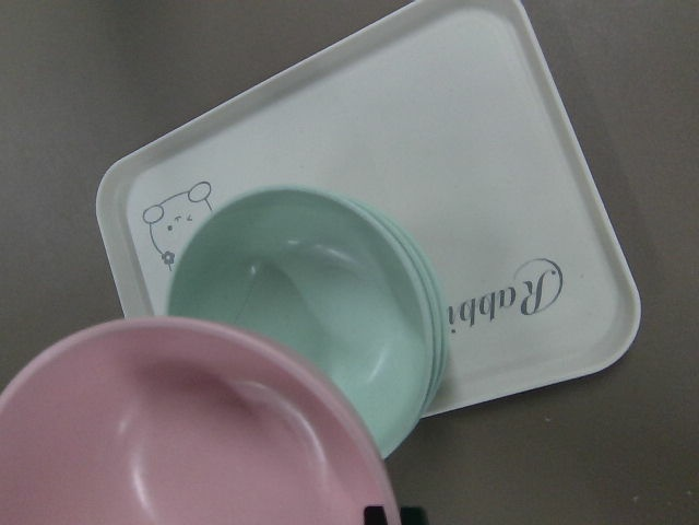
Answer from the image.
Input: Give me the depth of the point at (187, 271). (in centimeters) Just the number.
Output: 25.0
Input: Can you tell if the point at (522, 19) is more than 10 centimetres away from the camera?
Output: yep
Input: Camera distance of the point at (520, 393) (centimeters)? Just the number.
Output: 27.7
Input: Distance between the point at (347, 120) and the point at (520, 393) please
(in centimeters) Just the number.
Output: 18.7
